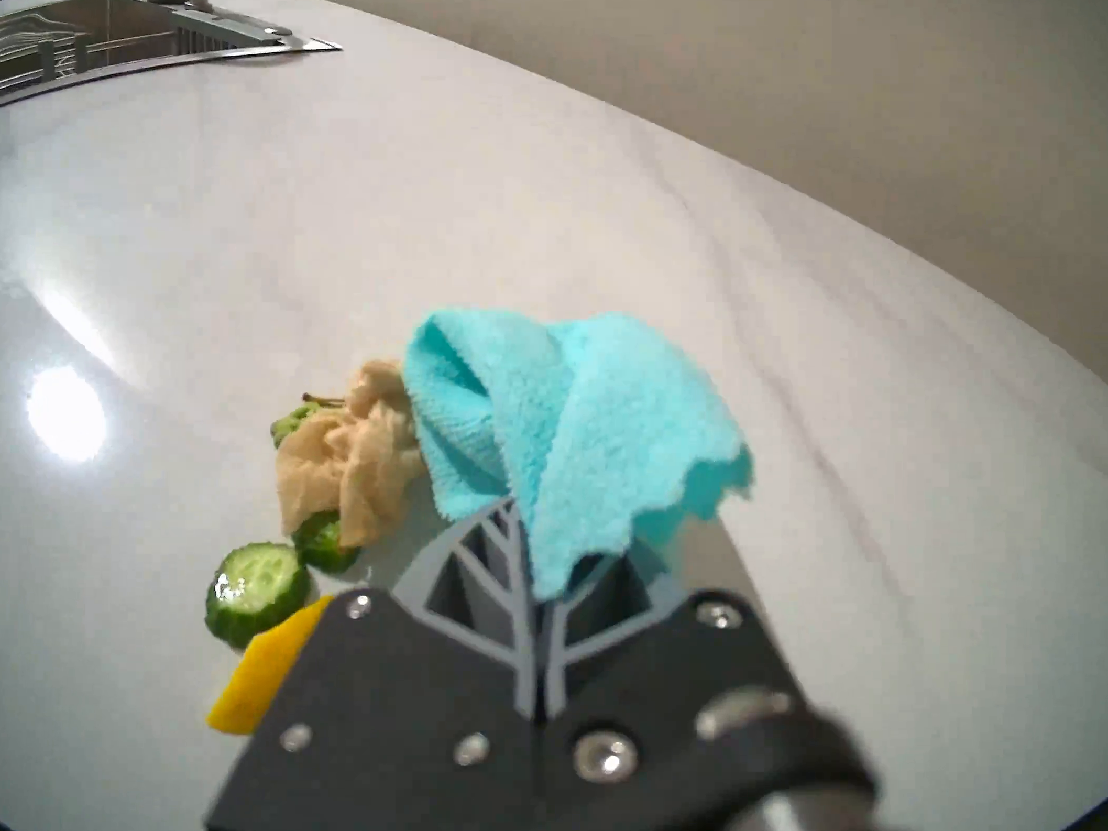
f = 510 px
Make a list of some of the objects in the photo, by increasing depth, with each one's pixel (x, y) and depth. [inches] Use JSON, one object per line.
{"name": "yellow peel", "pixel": [266, 661], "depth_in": 4.4}
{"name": "cucumber piece", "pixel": [256, 587], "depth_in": 4.9}
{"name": "cucumber piece", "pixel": [316, 542], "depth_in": 5.5}
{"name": "crumpled beige paper", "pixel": [359, 459], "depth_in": 5.5}

